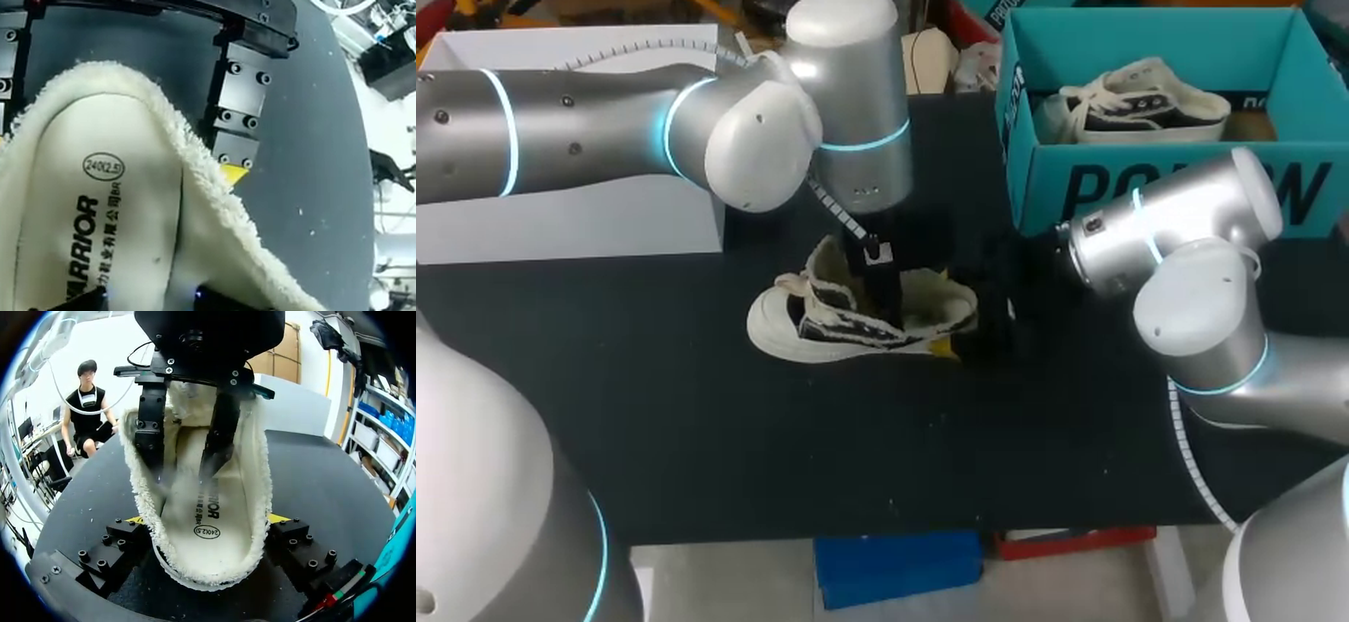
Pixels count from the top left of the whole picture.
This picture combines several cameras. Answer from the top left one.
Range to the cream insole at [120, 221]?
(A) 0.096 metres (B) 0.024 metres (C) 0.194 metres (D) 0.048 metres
(A)
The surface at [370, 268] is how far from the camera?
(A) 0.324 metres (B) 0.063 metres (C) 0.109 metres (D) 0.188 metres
(D)
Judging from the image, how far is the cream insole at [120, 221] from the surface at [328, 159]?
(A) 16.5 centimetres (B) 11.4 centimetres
(A)
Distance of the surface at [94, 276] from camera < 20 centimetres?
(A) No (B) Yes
(B)
